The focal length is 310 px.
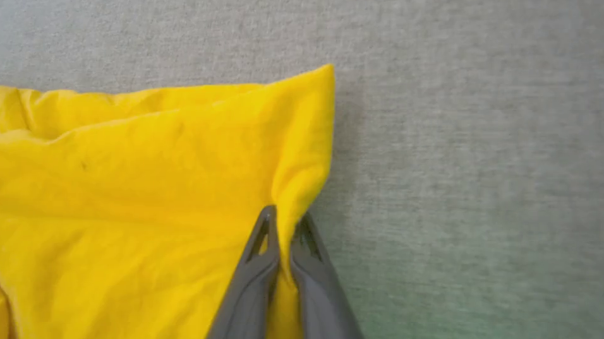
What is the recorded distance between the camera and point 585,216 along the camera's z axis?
0.277ft

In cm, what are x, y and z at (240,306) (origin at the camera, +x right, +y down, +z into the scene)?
(-1.3, 2.9, 6.4)

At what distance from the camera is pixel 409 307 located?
0.088 metres

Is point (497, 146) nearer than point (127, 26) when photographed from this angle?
Yes

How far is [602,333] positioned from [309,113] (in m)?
0.095

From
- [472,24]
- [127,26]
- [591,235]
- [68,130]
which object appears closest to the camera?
[591,235]

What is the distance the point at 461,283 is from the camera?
3.43 inches

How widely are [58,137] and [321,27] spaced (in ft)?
0.380

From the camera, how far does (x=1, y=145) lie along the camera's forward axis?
127mm

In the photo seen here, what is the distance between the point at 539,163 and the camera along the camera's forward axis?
0.091m

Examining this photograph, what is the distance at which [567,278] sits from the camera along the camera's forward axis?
82mm

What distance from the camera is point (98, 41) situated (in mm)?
159

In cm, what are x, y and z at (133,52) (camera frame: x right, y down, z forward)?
(-8.3, -5.8, 14.9)

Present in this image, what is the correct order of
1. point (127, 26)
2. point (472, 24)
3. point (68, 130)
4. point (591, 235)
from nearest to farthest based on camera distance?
point (591, 235) → point (472, 24) → point (68, 130) → point (127, 26)

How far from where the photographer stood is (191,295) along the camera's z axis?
0.303ft

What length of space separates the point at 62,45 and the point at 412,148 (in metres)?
0.196

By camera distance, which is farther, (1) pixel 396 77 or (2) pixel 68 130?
(2) pixel 68 130

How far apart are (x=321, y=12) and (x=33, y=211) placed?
14.4 cm

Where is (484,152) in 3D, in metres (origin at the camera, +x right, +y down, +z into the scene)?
(0.054, -0.005, 0.095)

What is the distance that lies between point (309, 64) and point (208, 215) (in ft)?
0.224

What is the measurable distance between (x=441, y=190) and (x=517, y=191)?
0.78 inches

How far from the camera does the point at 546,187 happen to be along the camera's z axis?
89 millimetres

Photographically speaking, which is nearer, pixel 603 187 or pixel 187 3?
pixel 603 187
